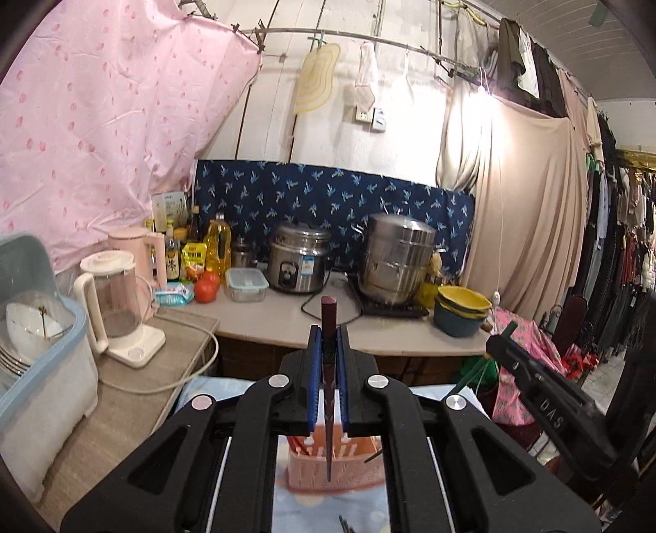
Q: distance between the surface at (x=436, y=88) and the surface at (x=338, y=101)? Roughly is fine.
61 centimetres
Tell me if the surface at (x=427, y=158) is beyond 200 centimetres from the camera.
no
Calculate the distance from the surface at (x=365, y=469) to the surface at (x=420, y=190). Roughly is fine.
120 centimetres
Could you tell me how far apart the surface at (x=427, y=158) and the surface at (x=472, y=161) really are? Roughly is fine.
26 centimetres
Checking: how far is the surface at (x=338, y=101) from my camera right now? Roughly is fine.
112 centimetres
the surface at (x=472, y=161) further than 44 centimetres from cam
yes
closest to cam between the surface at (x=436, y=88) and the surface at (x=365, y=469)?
the surface at (x=365, y=469)
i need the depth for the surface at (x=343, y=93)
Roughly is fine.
111 centimetres
